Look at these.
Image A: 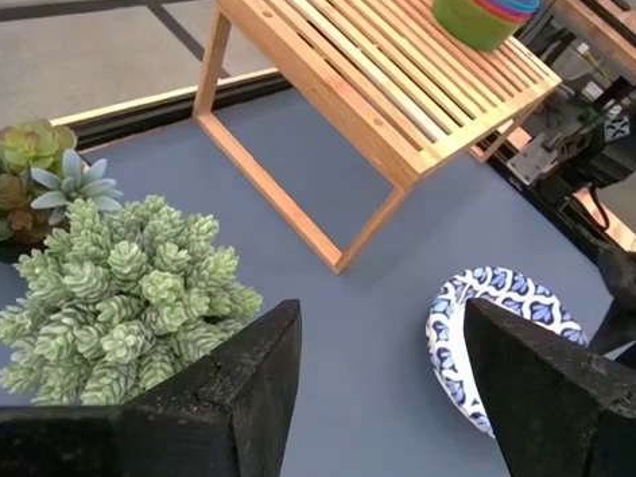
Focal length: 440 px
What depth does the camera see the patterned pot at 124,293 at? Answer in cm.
About 26.3 cm.

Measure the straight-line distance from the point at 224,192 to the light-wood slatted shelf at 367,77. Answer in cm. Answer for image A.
About 19.8 cm.

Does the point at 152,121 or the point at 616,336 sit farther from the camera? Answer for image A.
The point at 152,121.

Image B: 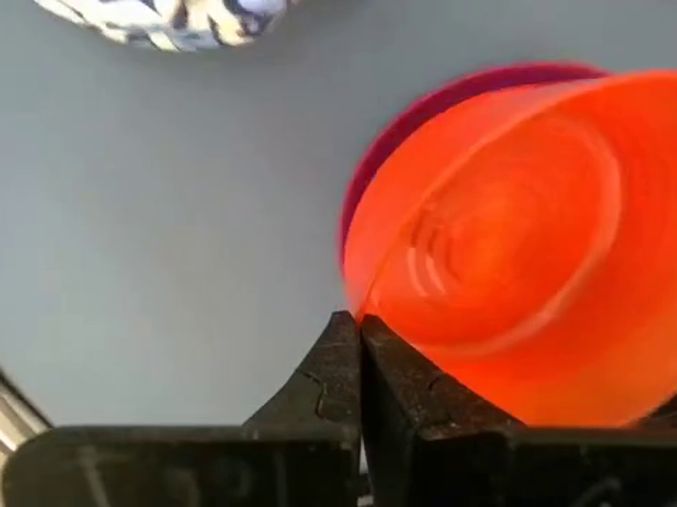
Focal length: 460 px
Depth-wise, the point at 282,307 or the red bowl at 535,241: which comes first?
The red bowl at 535,241.

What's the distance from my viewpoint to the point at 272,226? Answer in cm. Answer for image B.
About 20.0 cm.

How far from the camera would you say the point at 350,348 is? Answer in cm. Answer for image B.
About 8.4 cm.

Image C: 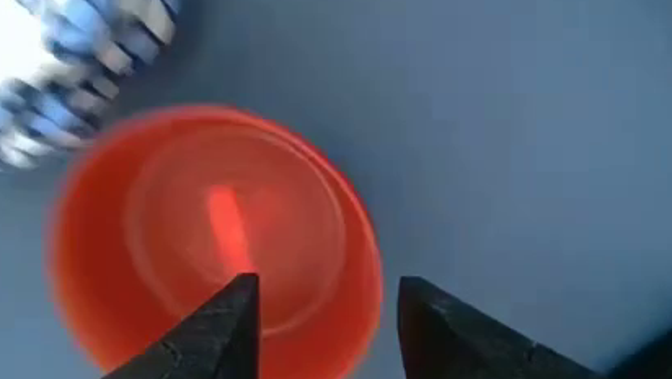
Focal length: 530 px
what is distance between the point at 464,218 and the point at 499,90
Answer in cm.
About 4.9 cm.

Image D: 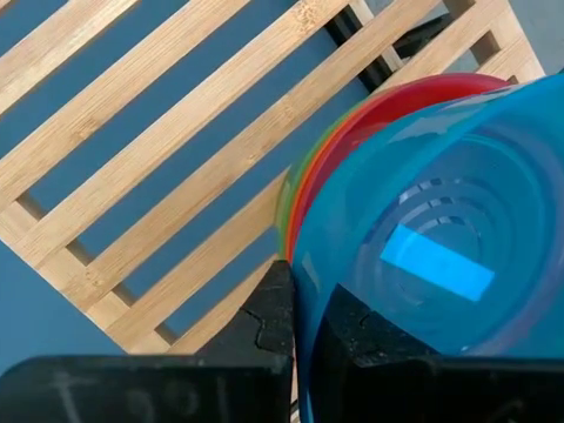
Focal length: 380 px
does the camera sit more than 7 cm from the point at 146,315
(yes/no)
Yes.

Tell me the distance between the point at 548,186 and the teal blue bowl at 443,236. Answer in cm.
About 3.8 cm.

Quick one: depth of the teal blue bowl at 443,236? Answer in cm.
About 13.6 cm.

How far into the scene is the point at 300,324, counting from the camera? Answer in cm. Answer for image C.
About 19.8 cm.

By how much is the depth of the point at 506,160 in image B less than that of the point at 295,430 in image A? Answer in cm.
24.4 cm.

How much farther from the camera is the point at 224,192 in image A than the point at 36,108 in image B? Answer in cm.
30.4 cm.

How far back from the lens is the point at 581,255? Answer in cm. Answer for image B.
About 14.9 cm.

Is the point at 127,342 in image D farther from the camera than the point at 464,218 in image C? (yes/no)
No.

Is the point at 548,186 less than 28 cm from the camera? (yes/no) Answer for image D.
Yes.

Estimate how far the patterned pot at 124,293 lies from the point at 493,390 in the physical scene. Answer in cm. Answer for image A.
About 23.1 cm.

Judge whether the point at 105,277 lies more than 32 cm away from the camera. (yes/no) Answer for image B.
No.

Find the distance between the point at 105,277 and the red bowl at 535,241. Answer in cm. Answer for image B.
About 19.8 cm.

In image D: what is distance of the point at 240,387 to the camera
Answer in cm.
About 3.5 cm.

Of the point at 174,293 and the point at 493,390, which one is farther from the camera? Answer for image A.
The point at 174,293.

